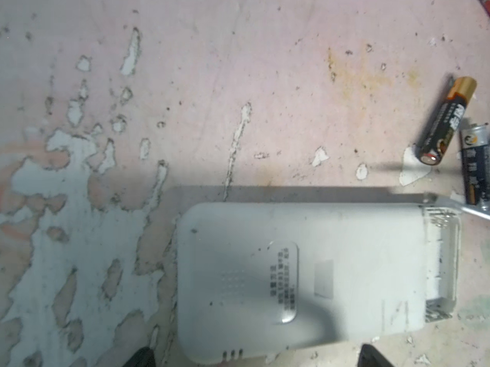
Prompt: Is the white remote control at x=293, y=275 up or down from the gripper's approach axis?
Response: up

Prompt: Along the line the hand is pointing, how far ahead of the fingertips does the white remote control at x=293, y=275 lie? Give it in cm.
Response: 1.5

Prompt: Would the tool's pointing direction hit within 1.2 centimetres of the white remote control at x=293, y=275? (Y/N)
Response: N.

